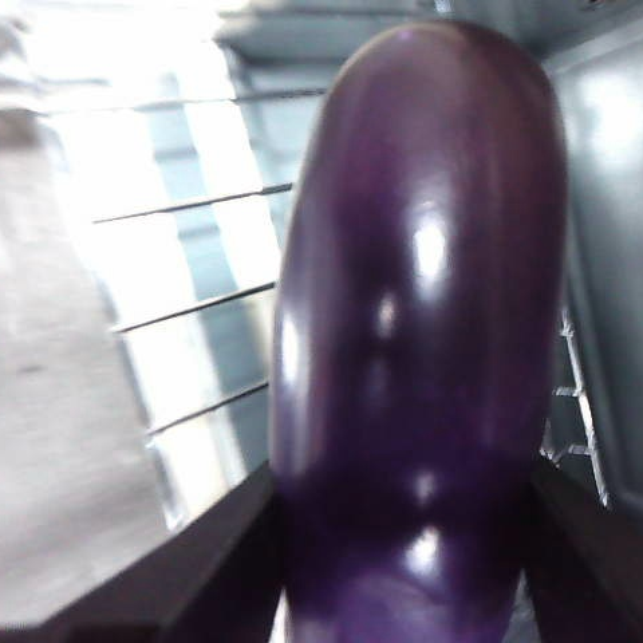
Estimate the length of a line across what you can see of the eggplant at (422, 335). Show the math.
True size ≈ 4.1 cm
Edge pixels: (275, 324), (550, 345)
Size in the image = √((550 - 275)² + (345 - 324)²) = 276 px
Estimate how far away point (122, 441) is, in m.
0.20
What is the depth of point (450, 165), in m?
0.08
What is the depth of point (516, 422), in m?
0.09
